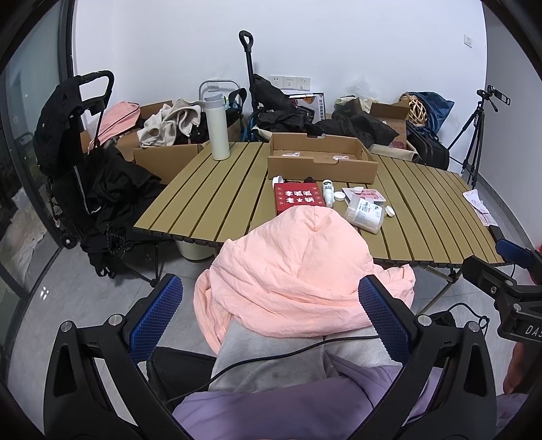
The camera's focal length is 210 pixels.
Need the camera-distance difference: pixel (286, 47) minus pixel (225, 231). -> 51.0 cm
Which would the camera see as farther away: pixel (324, 331) or pixel (420, 84)? -> Pixel (420, 84)
How far does the camera sit from pixel (179, 87)? -> 115.7 cm
Which is the closer of the two, pixel (410, 186) or pixel (288, 270)? -> Pixel (288, 270)
Report the point-to-point distance between pixel (179, 87) and pixel (420, 84). -> 160.2 cm
Pixel (286, 47) is how far from pixel (288, 270)? -> 125.7 cm
